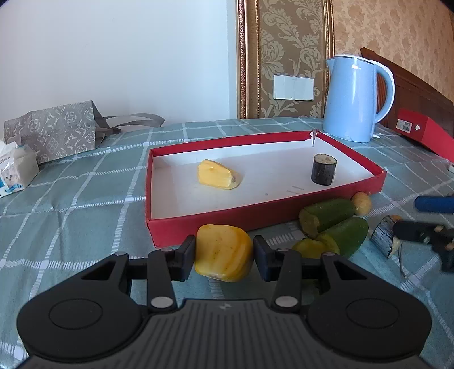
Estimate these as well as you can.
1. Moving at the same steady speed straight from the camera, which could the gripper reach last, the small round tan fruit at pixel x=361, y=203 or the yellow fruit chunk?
the small round tan fruit
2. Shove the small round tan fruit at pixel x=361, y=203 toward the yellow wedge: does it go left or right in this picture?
left
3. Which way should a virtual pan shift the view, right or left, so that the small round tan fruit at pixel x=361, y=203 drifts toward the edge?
left
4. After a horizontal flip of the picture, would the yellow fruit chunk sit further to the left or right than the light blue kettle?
right
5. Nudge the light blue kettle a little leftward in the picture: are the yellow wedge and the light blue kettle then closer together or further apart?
closer together
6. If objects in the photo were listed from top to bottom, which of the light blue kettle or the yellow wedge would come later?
the yellow wedge
